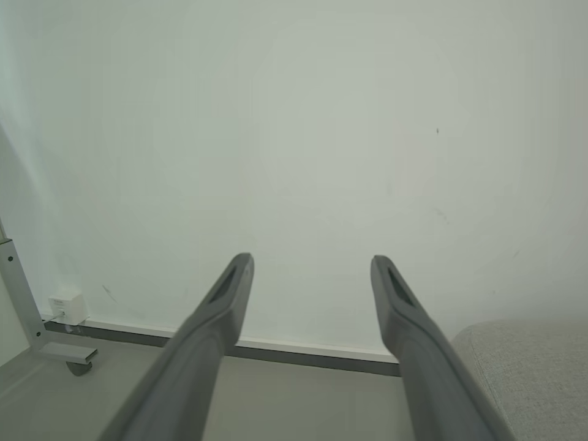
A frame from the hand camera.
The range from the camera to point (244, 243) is 738 mm.
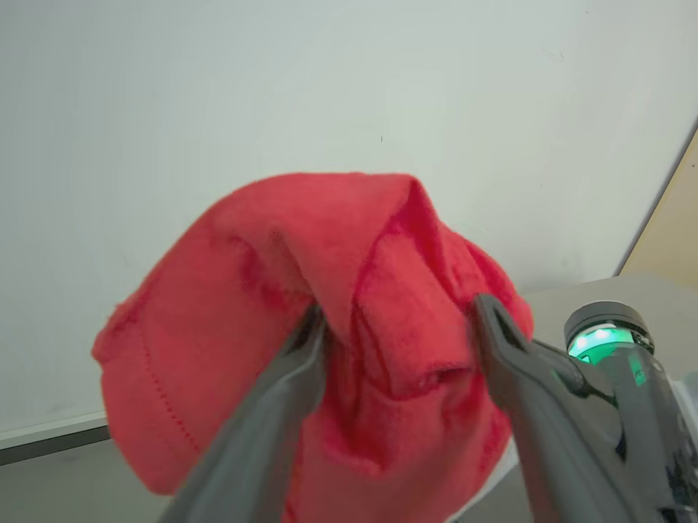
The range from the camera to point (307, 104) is 583 mm.
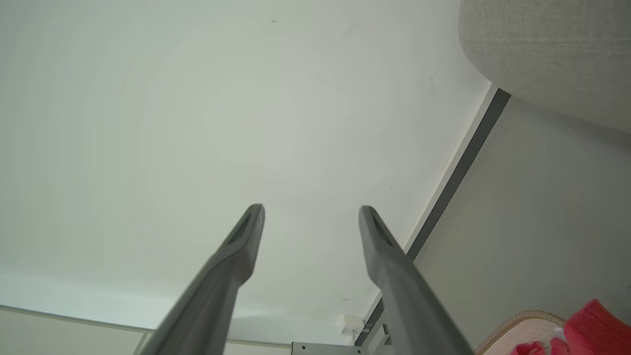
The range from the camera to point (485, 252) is 599 mm.
